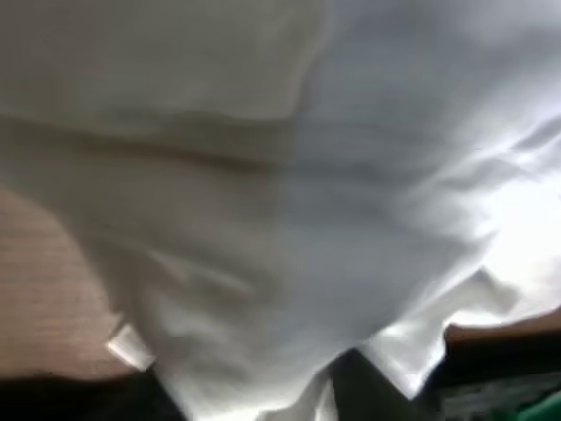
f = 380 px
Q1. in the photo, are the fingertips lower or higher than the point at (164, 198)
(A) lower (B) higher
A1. A

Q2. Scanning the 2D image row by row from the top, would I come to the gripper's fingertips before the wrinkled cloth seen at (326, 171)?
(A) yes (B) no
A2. B

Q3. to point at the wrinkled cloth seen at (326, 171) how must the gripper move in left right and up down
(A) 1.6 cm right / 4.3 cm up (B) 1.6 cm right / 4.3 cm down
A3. A

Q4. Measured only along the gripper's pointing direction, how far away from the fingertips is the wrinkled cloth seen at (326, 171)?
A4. 0.9 cm

